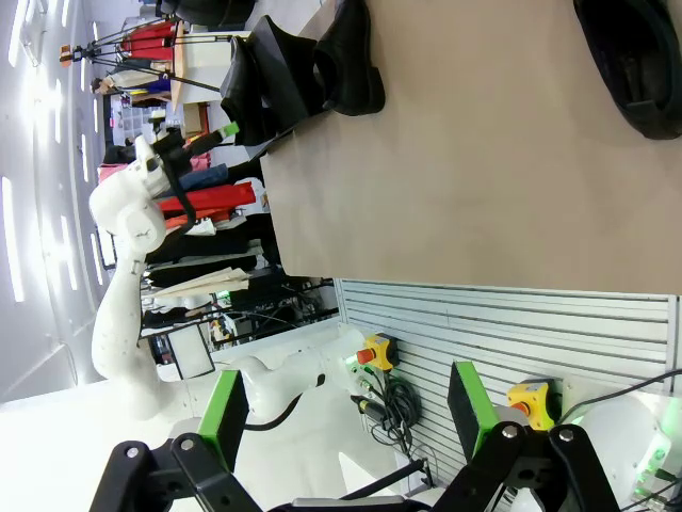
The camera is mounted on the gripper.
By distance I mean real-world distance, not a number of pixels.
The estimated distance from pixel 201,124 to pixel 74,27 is 266.3 centimetres.
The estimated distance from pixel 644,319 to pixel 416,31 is 52.9 centimetres.
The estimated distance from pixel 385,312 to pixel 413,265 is 39.7 centimetres.
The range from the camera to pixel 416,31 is 50.1 centimetres.
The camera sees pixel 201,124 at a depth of 511.3 centimetres.
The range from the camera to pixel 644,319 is 41.3 centimetres.
